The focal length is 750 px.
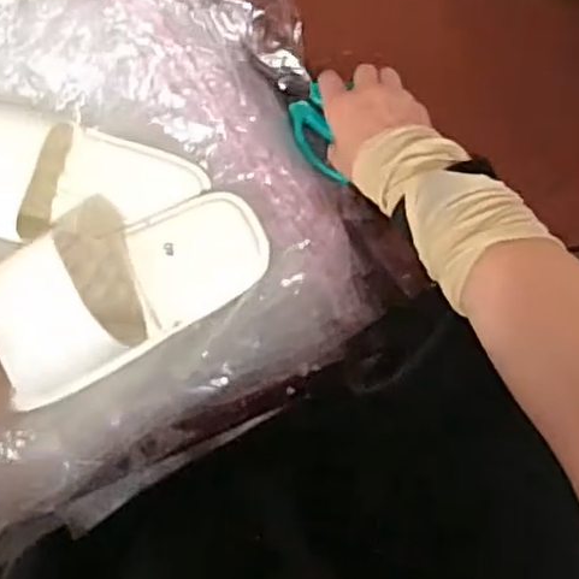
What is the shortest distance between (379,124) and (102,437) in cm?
28.8

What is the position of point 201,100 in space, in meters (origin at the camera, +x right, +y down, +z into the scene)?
(-0.068, -0.147, 0.568)

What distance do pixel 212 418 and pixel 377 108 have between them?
25.5 centimetres

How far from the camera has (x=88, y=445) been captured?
1.697 feet

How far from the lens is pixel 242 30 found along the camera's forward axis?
60.6cm

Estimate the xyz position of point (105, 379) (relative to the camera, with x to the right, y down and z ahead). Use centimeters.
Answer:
(-12.7, 6.1, 51.9)

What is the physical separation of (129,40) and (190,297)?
0.205 metres

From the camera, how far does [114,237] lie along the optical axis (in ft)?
1.753

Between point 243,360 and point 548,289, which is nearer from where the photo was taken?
point 548,289

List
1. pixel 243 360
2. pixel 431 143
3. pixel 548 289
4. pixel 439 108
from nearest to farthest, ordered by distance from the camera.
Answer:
pixel 548 289 < pixel 431 143 < pixel 243 360 < pixel 439 108

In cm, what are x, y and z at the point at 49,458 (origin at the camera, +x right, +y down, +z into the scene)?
(-16.0, 11.1, 50.6)

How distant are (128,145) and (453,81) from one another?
0.915ft

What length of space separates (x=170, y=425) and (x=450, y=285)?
224mm

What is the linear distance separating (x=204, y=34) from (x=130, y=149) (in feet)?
0.355

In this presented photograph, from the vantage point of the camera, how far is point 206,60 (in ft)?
1.867

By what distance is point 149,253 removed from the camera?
531 millimetres

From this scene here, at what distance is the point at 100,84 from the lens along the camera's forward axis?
0.557 metres

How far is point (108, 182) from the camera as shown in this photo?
547mm

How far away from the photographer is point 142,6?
0.556 meters

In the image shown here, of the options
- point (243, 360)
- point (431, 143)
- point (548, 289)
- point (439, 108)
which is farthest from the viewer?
point (439, 108)

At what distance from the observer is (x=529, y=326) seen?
1.332 feet

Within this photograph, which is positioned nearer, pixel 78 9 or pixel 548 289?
pixel 548 289
